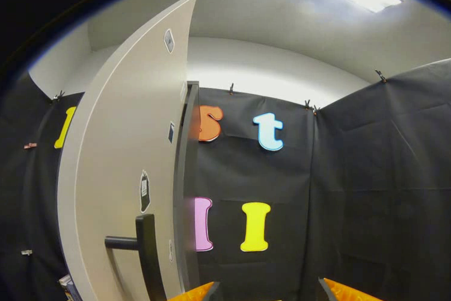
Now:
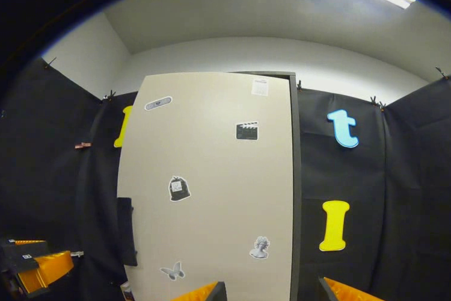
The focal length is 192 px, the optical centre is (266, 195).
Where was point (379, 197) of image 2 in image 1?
[303, 199]
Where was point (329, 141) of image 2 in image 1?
[252, 144]
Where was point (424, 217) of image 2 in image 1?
[347, 220]
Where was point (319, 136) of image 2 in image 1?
[242, 139]
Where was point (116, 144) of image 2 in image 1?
[56, 145]
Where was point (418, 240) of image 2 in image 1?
[341, 242]
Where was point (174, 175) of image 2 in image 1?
moved
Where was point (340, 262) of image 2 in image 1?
[263, 262]
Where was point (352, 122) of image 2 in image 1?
[279, 125]
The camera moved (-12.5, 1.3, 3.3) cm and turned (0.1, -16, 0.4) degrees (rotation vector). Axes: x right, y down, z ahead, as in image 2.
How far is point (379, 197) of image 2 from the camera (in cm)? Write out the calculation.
Match in image 1: (303, 199)
Lens distortion: too large to triangulate
Depth ≈ 90.5 cm
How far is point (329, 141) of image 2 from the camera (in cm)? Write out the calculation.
Match in image 1: (252, 144)
Lens distortion: too large to triangulate
Depth ≈ 89.6 cm
